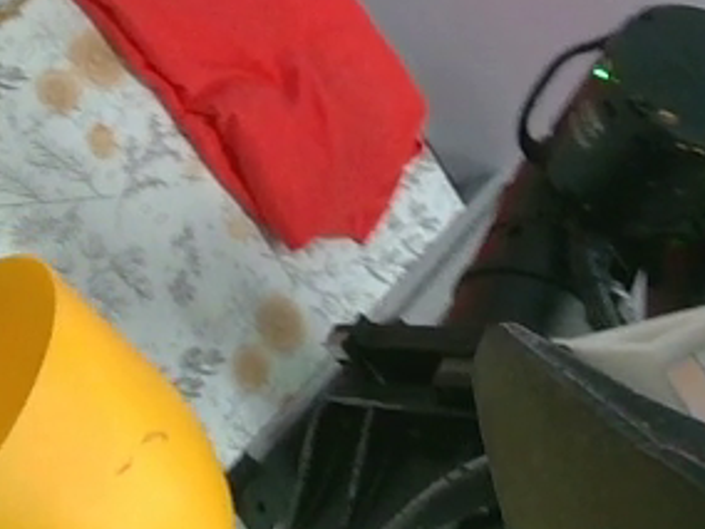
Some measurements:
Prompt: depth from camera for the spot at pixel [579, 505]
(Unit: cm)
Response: Depth: 11.6 centimeters.

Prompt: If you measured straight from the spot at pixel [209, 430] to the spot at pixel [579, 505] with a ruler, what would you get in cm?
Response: 46.2 centimeters

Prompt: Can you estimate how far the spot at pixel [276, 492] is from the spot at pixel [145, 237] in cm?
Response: Approximately 16.9 centimeters.

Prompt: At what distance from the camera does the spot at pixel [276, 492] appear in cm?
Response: Around 57.3 centimeters.

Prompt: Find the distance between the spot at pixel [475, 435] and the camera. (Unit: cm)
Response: Close to 31.6 centimeters.

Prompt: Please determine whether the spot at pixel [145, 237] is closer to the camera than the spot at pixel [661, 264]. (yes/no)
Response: no

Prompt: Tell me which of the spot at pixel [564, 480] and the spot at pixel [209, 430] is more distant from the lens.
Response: The spot at pixel [209, 430] is further away.

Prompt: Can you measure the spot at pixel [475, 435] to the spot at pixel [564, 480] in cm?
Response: ~19.8 centimeters

